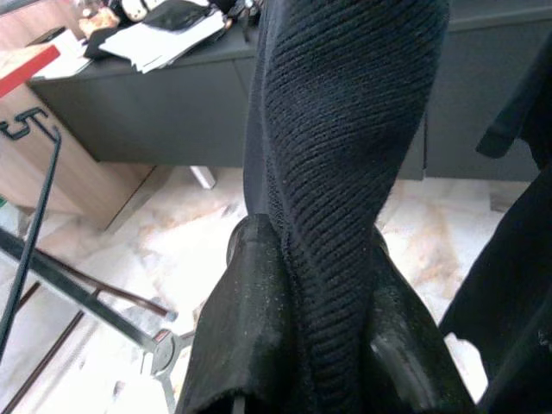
distance camera to point x=73, y=375: 926 mm.
point x=112, y=319 camera distance: 490 mm.
point x=373, y=282 z-depth: 62 mm.
point x=198, y=233 distance from viewpoint: 1137 mm.
range to point x=68, y=376: 929 mm.
point x=153, y=299 depth (from camera): 1011 mm.
lens-to-point x=398, y=132 distance: 60 mm.
range point x=153, y=299 to point x=68, y=376: 285 mm.
